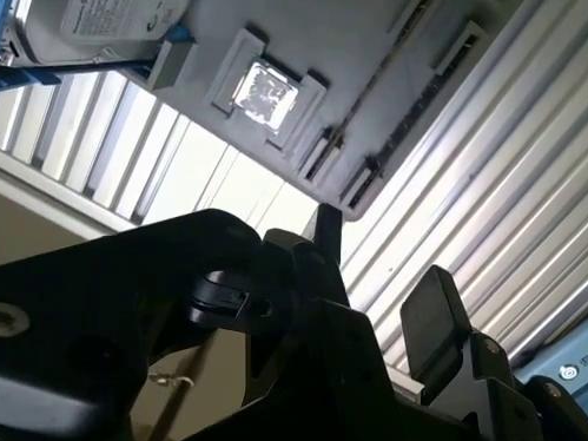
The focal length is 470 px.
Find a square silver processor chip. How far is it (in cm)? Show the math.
Pixel: (265, 93)
Opposite edges: (241, 79), (290, 110)
Apparent span = sqrt((290 - 241)^2 + (110 - 79)^2) = 58 px
Physical span: about 3.7 cm
Distance = focal length * physical span / apparent span = 470 * 3.7 / 58 = 30.0 cm
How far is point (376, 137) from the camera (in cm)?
32.8
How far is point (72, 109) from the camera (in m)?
0.331
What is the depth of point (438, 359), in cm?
12.4
